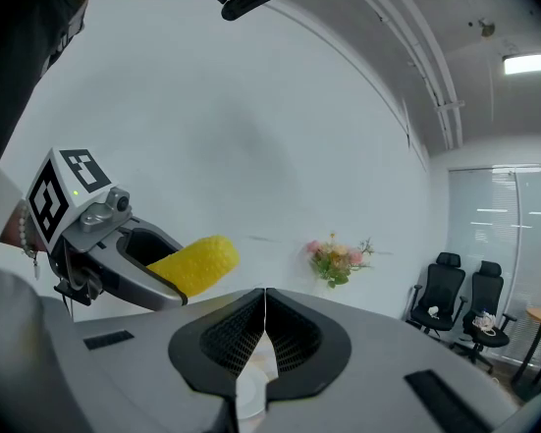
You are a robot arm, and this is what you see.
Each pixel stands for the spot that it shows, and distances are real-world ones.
Euclidean distance the spot at pixel x=262, y=257 to the spot at pixel x=350, y=185: 17.7 inches
depth reading for the spot at pixel x=299, y=191: 17.5 inches
measured depth of the spot at pixel x=303, y=186: 17.7 inches
the spot at pixel x=269, y=224 distance to camera: 16.0 inches
nearer of the spot at pixel x=350, y=185 and the spot at pixel x=262, y=257: the spot at pixel x=262, y=257
the spot at pixel x=352, y=224 z distance from camera: 22.7 inches
the spot at pixel x=286, y=213 z distance from camera: 16.8 inches
